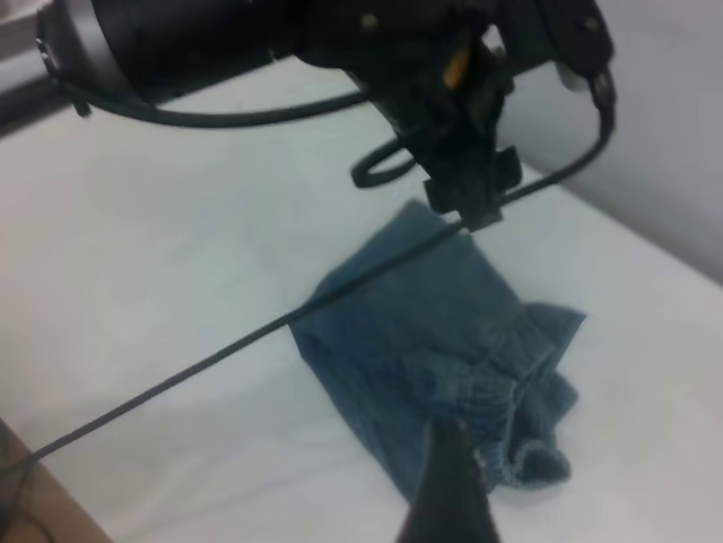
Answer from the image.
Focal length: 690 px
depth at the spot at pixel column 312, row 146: 32.4 inches
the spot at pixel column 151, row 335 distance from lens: 28.1 inches
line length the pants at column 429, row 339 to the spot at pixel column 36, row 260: 17.6 inches
